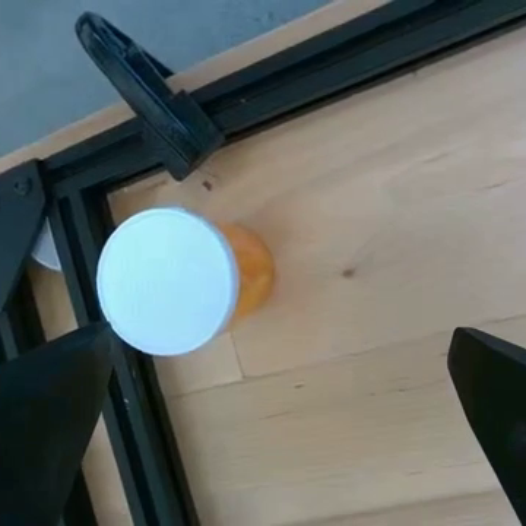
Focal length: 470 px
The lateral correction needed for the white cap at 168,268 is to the left.
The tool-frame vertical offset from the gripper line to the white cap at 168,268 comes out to 0.2 in up.
